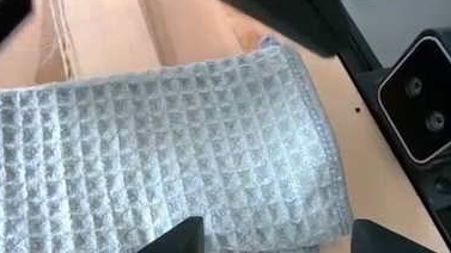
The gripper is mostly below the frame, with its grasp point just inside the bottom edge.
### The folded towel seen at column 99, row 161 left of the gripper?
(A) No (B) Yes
(B) Yes

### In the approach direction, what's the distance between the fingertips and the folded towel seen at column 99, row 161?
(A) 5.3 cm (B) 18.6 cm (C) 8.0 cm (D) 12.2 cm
(A) 5.3 cm

